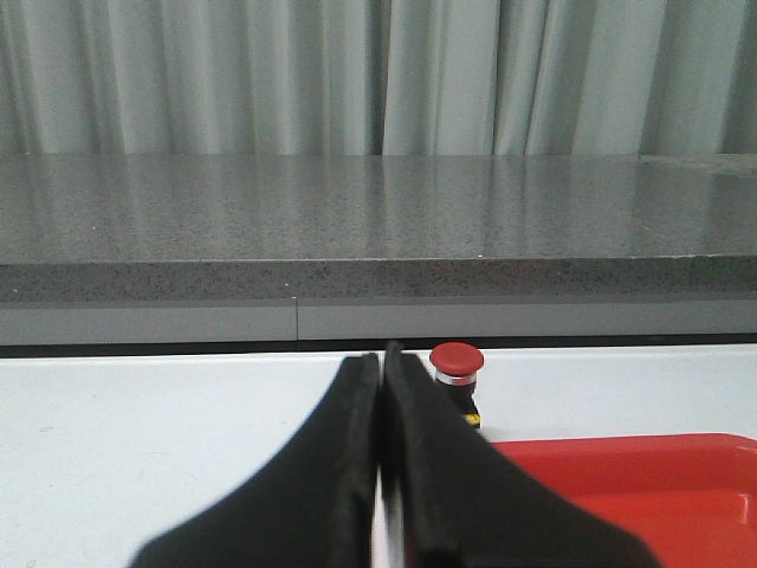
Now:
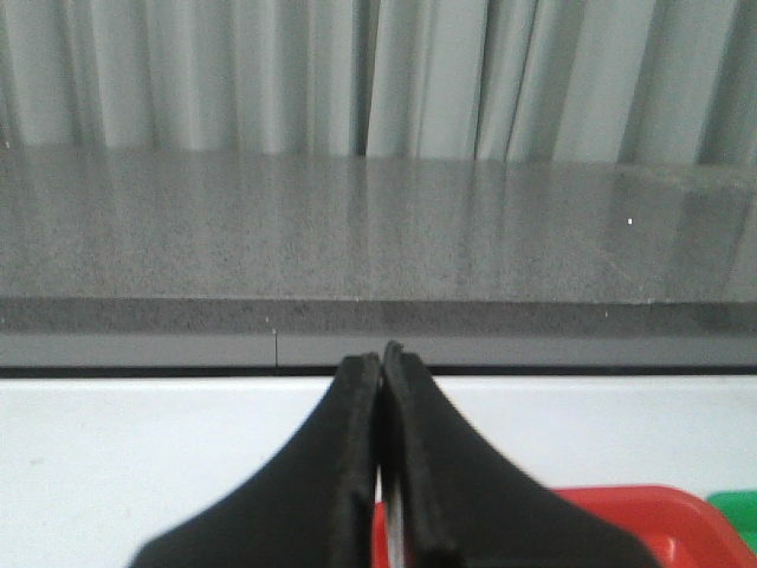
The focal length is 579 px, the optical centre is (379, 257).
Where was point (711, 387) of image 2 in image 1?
out of view
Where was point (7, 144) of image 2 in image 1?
[26, 151]
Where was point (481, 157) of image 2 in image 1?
[500, 153]
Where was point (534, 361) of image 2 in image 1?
[569, 328]
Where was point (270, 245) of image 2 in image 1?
[288, 221]
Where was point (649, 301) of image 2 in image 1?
[690, 255]
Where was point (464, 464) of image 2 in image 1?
on the gripper
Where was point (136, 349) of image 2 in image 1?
[152, 321]
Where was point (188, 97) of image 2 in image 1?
[204, 100]
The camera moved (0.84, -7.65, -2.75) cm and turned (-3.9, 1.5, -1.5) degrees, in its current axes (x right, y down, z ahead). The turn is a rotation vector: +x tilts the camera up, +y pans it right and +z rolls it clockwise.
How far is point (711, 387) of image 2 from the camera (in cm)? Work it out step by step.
Match in image 1: out of view, so can't triangulate
Estimated depth ≈ 62.6 cm
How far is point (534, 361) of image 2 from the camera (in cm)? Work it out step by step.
Match in image 1: (569, 328)
Lens distortion: small
Corrected for the turn = (569, 328) rotated by (3.9, -1.5, 1.5) degrees = (550, 293)
Disparity in y = 293 - 361 = -68 px
Pixels from centre = 293 - 257 = 36 px
Depth = (focal length · move down - pixels from centre · move ahead) / disparity = (579 · (-7.65) - 36 · (-2.75)) / (-68) = (-4429.35 - (-99)) / (-68) = -4330.35 / (-68) = 63.7 cm
